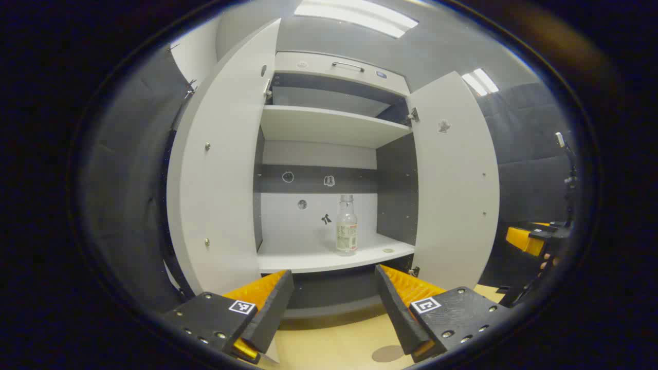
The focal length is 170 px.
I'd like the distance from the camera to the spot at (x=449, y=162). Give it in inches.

13.6 inches

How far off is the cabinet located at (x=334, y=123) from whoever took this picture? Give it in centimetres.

46.8 centimetres

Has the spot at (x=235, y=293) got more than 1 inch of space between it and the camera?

yes

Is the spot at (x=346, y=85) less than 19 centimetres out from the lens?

no

